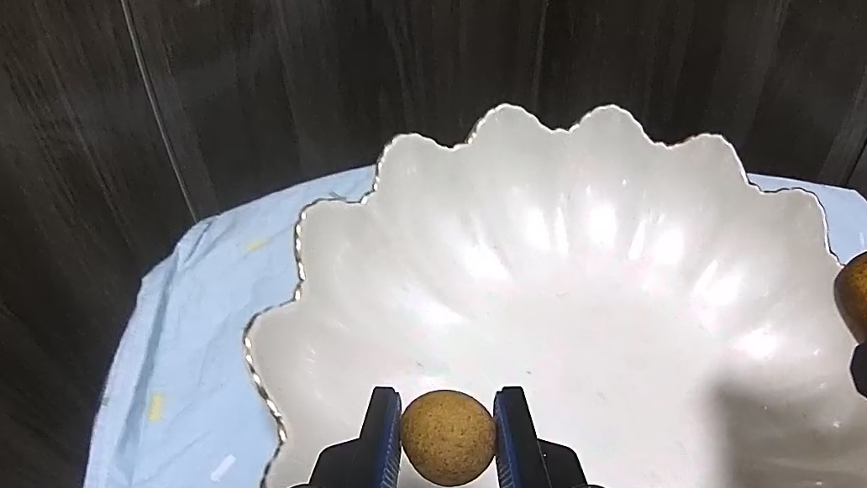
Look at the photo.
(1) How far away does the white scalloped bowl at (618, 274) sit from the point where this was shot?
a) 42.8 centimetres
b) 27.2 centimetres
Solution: b
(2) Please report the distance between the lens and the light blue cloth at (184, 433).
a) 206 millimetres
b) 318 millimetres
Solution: a
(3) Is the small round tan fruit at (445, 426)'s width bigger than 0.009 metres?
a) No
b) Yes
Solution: b
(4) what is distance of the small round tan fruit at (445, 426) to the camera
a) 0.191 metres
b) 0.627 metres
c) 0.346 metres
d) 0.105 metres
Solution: d
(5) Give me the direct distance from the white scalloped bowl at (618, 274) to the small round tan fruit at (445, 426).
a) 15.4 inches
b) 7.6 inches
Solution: b
